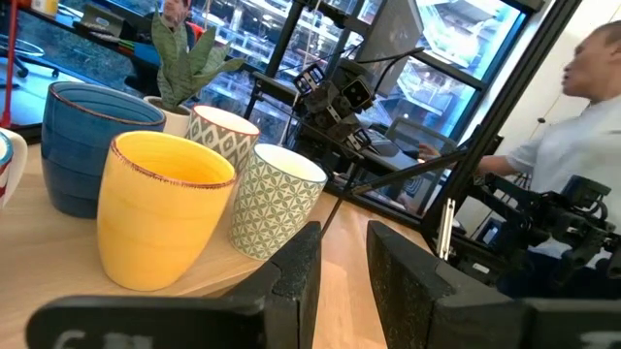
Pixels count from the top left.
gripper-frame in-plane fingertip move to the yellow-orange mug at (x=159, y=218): left: 11.3 centimeters / down: 4.1 centimeters
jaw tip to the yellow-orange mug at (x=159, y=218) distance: 15.0 centimeters
